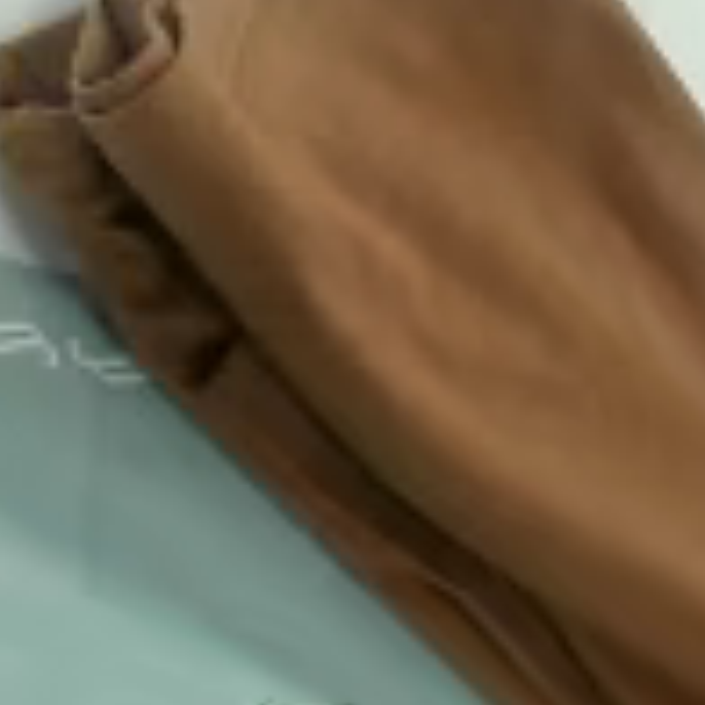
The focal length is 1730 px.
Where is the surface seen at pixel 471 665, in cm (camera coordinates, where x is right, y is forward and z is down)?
(3.1, 44.8, 8.2)

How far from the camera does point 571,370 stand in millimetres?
446

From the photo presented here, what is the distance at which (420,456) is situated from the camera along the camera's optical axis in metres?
0.41

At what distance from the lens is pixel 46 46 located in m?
0.40

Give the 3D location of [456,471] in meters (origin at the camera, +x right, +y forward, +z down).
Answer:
(0.025, 0.412, 0.028)

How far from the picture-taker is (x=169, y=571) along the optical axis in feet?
1.31

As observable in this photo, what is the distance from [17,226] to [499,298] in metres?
0.12

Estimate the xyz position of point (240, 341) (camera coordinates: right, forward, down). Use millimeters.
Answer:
(-26, 410, -2)

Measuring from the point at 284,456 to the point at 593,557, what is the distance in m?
0.08

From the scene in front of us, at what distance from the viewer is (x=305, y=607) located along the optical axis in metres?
0.42

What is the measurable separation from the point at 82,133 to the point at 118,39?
0.02 metres

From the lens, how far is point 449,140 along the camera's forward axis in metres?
0.44

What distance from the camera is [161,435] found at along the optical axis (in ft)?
1.33

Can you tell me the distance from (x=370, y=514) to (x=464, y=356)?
47 millimetres

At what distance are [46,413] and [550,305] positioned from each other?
13.6 centimetres

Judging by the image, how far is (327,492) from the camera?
428mm

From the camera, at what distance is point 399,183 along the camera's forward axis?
0.42 metres

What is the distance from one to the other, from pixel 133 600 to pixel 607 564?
0.12 meters
